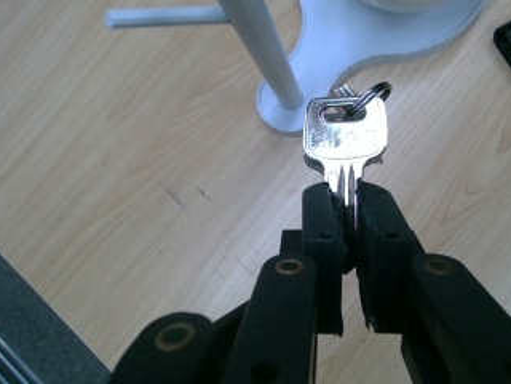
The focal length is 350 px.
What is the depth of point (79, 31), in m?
0.332
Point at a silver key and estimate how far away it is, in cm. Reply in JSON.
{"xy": [344, 143], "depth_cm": 11.1}
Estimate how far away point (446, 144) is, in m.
0.281
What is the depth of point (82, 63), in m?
0.329
